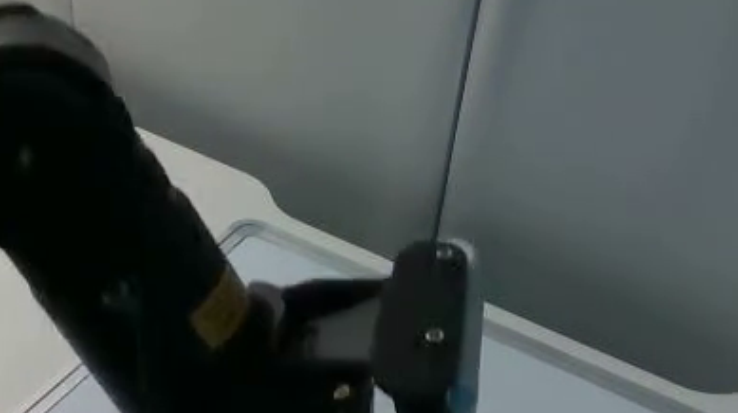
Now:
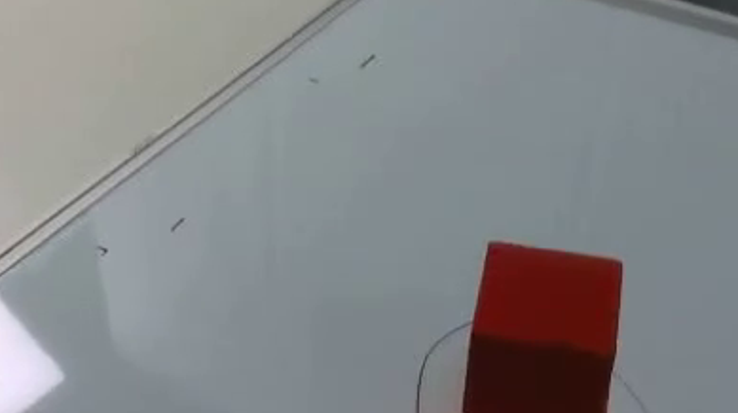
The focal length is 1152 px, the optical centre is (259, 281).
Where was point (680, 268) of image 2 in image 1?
out of view
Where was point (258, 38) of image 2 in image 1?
hidden
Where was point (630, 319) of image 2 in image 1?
out of view
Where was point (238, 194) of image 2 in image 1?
out of view
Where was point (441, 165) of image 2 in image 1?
out of view
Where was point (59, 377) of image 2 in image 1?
out of view
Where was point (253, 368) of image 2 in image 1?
out of view
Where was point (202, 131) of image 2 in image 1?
out of view
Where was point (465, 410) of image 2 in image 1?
out of view
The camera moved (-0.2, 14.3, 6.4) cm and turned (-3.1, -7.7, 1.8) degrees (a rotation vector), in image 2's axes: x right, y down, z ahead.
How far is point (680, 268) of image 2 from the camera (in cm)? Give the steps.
In image 1: out of view, so can't triangulate
Depth by eye: about 56.4 cm
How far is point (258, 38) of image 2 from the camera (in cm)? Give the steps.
In image 1: hidden, so can't triangulate
Depth by eye: about 75.8 cm
